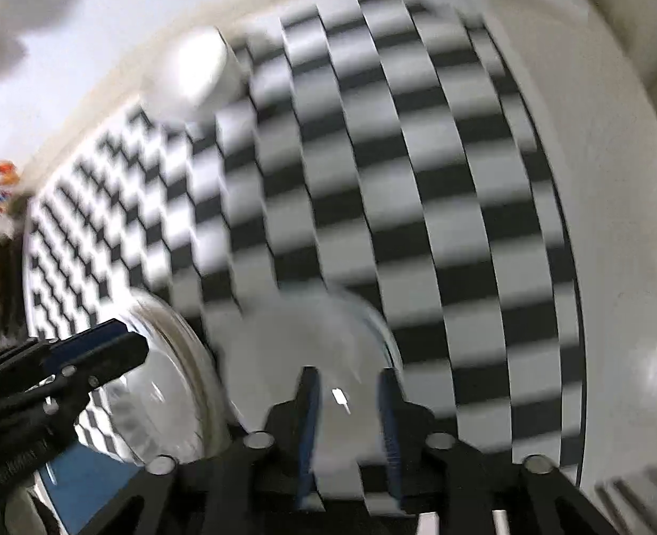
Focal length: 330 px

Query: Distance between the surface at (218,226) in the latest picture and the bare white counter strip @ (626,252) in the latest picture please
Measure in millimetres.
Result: Roughly 353 mm
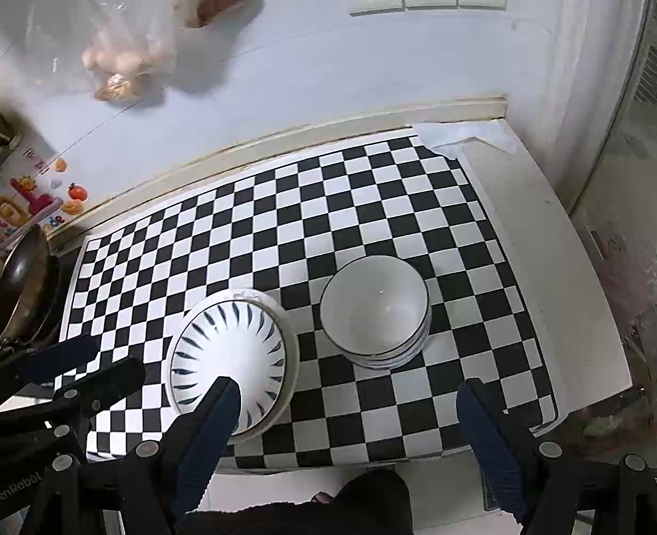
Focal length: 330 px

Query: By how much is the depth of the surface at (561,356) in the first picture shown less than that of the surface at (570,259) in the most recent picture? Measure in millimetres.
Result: 198 mm
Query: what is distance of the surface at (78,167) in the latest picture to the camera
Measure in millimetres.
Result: Roughly 558 mm
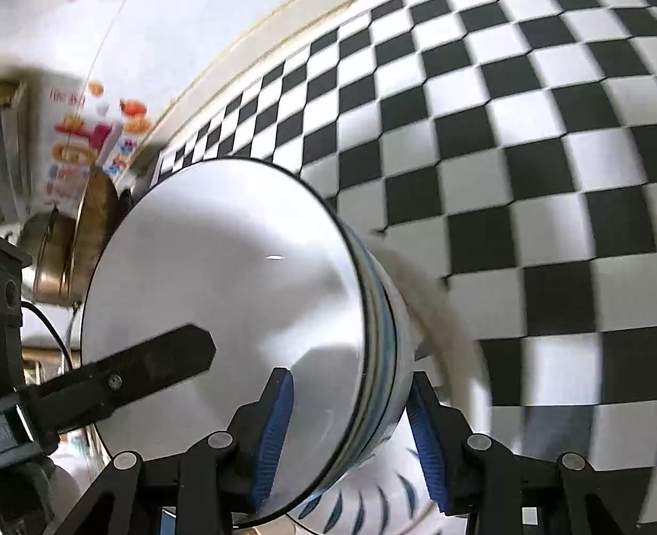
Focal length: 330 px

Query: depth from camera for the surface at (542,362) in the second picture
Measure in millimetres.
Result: Roughly 337 mm
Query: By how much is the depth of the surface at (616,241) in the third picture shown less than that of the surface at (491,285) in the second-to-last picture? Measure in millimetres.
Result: 288 mm
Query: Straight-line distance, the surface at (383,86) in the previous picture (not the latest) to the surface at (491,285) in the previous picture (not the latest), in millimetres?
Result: Roughly 414 mm
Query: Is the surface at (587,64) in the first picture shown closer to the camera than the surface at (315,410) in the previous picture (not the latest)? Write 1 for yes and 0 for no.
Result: 1
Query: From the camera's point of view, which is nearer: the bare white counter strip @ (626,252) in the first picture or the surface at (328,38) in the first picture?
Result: The bare white counter strip @ (626,252) in the first picture
